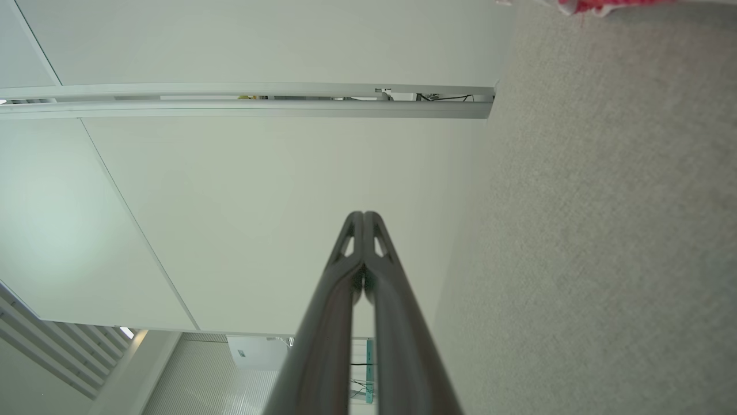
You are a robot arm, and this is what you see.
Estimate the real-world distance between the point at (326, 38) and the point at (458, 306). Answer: 55.7 centimetres.
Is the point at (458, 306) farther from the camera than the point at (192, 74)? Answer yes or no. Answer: No.
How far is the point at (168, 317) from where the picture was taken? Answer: 114.2 centimetres.
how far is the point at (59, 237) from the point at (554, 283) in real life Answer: 136.1 centimetres.
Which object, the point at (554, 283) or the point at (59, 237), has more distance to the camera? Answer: The point at (59, 237).
